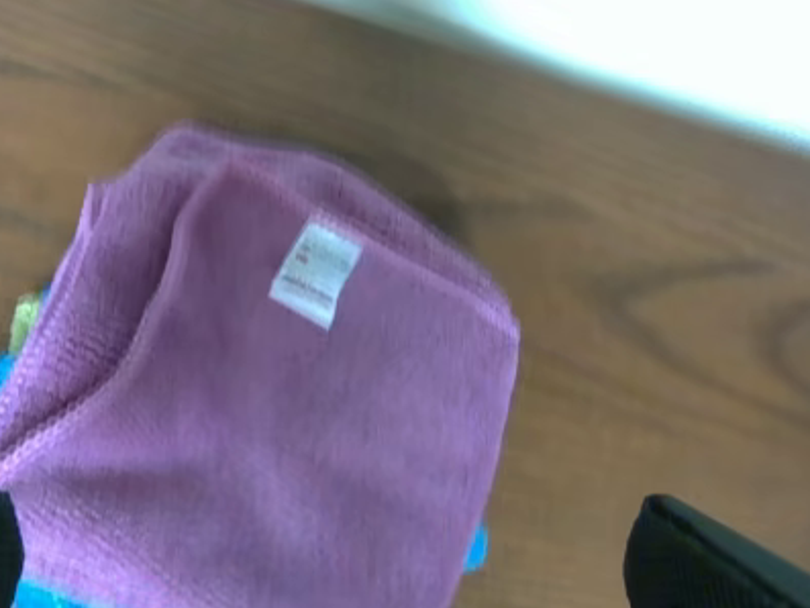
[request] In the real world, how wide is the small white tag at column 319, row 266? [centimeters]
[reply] About 1.9 centimeters.
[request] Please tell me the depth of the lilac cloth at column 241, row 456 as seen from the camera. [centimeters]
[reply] About 18.9 centimeters.
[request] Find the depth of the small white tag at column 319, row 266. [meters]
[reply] About 0.202 meters.
